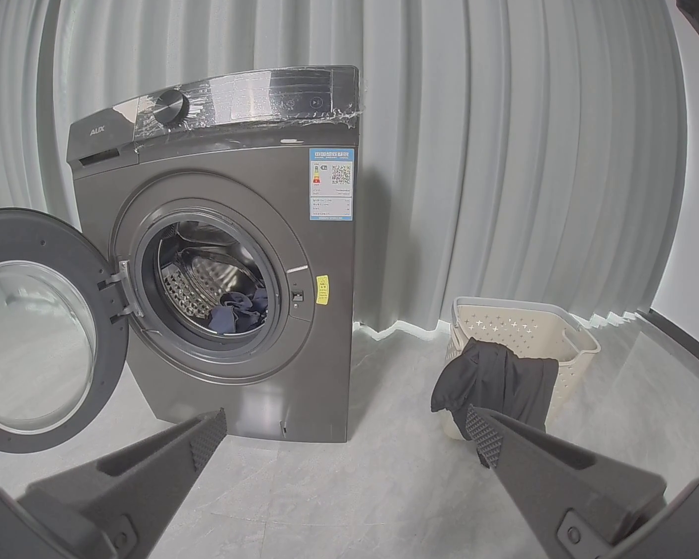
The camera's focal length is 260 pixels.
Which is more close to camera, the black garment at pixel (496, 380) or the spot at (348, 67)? The spot at (348, 67)
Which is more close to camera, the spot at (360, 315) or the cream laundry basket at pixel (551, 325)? The cream laundry basket at pixel (551, 325)
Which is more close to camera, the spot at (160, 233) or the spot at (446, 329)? The spot at (160, 233)
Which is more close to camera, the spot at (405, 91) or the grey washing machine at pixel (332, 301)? The grey washing machine at pixel (332, 301)
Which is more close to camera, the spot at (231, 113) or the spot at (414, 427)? The spot at (231, 113)
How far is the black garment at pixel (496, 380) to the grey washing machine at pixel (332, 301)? Around 15.4 in
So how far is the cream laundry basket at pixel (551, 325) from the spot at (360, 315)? Around 30.5 in
